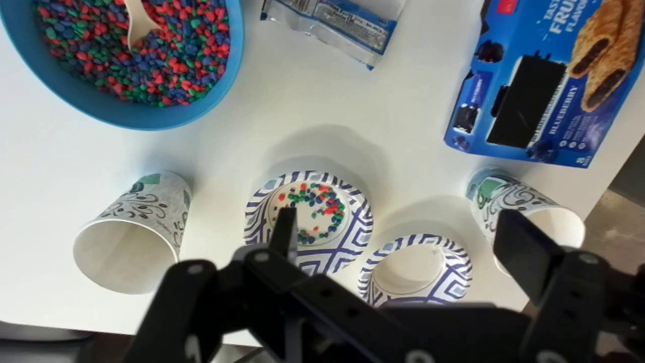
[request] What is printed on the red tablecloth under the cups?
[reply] The table surface is plain white, not red.
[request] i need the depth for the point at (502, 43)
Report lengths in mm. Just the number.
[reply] 335
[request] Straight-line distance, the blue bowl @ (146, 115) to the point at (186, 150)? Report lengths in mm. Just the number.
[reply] 79
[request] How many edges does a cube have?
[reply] A cube has twelve edges.
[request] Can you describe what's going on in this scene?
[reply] A dark gripper reaches over a white table with two patterned paper bowls and two paper cups lying on their sides. A large container of small colourful pieces has a scoop in it, and some of the same pieces are in one of the paper bowls. Packaged snacks lie near the far edge of the table.
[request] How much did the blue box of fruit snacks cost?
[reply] The photo can't show its price.
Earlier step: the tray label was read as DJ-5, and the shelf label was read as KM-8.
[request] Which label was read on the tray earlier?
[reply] The tray label was read as DJ-5.
